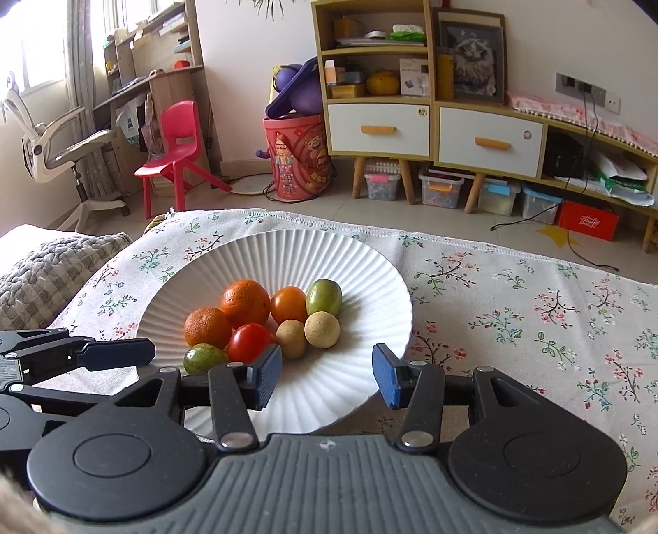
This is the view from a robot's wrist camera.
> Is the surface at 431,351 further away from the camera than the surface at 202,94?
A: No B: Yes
A
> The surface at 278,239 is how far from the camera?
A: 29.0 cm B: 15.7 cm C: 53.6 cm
A
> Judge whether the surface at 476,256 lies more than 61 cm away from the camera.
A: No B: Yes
A
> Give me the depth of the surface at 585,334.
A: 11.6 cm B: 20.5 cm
B
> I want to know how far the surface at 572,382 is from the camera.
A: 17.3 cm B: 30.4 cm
A
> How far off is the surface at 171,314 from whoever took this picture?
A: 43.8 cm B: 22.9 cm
B
